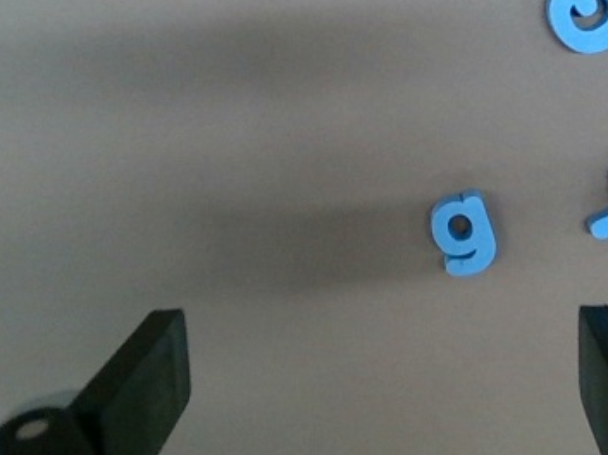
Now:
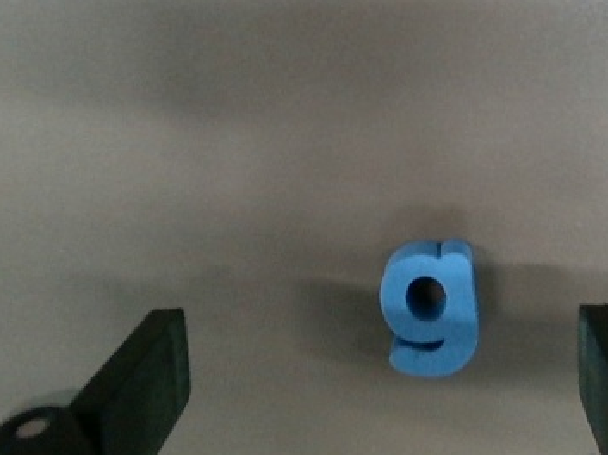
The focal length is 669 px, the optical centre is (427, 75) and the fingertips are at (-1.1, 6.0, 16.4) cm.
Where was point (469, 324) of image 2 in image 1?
[489, 237]
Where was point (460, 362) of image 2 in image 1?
[488, 261]
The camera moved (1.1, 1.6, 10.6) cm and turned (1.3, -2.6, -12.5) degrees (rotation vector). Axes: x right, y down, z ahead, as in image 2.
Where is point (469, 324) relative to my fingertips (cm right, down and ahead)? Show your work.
Match in image 1: (489, 237)
Lens distortion: small
With the camera's turn undone = (489, 237) rotated by (-1.3, 2.6, 12.5) degrees = (481, 267)
Shift in y = 267 - 324 = -57 px
Pixels from centre = 267 - 75 = 192 px
Depth = (focal length * move down - pixels from centre * move ahead) / shift = (669 * 1.6 - 192 * 10.6) / (-57) = (1070.4 - 2035.2) / (-57) = -964.8 / (-57) = 16.9 cm
Right of the camera = (x - centre x) * depth / focal length = (469 - 427) * 16.9 / 669 = 1.1 cm
Down from the camera = (y - centre y) * depth / focal length = (324 - 75) * 16.9 / 669 = 6.3 cm
Offset = (right, down, depth) - fingertips = (1.1, 6.3, 16.9) - (-1.1, 6.0, 16.4) = (2.2, 0.3, 0.5) cm
Between the fingers? maybe
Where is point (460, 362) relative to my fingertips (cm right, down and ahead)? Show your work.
Match in image 1: (488, 261)
Lens distortion: small
With the camera's turn undone = (488, 261) rotated by (-1.3, 2.6, 12.5) degrees = (475, 290)
Shift in y = 290 - 362 = -72 px
Pixels from centre = 290 - 75 = 215 px
Depth = (focal length * move down - pixels from centre * move ahead) / shift = (669 * 1.6 - 215 * 10.6) / (-72) = (1070.4 - 2279) / (-72) = -1208.6 / (-72) = 16.8 cm
Right of the camera = (x - centre x) * depth / focal length = (460 - 427) * 16.8 / 669 = 0.8 cm
Down from the camera = (y - centre y) * depth / focal length = (362 - 75) * 16.8 / 669 = 7.2 cm
Offset = (right, down, depth) - fingertips = (0.8, 7.2, 16.8) - (-1.1, 6.0, 16.4) = (1.9, 1.2, 0.4) cm
Between the fingers? maybe
